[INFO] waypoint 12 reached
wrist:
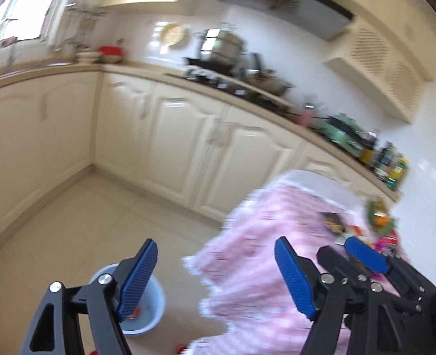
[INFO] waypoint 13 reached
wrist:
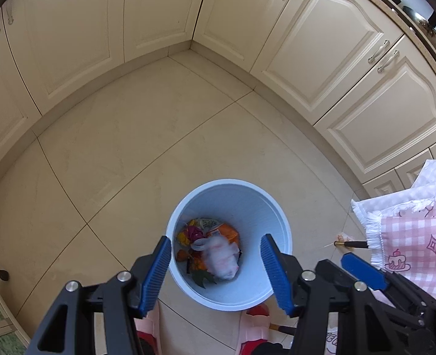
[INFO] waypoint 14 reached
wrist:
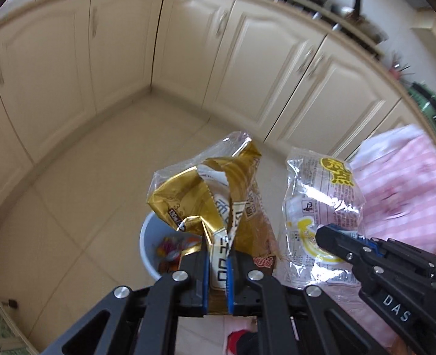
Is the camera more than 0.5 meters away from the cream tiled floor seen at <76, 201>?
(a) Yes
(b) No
(a) Yes
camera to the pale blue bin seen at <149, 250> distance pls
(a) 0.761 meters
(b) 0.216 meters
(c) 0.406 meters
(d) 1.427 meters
(c) 0.406 meters
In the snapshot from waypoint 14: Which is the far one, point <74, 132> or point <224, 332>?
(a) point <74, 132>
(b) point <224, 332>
(a) point <74, 132>
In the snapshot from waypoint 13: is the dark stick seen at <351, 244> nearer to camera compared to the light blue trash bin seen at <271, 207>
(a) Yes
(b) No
(b) No
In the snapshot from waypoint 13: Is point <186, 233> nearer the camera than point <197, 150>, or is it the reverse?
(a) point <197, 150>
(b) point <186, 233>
(b) point <186, 233>
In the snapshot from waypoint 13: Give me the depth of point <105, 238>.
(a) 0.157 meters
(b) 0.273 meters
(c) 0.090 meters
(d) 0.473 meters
(d) 0.473 meters
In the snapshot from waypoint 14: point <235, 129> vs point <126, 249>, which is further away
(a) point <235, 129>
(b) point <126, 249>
(a) point <235, 129>
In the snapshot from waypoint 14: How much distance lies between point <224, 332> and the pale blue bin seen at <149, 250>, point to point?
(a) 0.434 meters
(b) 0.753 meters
(a) 0.434 meters
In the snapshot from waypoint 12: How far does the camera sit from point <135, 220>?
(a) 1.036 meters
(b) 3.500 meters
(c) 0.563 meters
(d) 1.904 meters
(a) 1.036 meters
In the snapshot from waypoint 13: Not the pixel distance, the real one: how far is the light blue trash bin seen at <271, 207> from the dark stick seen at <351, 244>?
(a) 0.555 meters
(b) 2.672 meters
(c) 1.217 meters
(a) 0.555 meters
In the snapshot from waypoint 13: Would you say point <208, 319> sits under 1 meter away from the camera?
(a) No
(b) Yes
(b) Yes
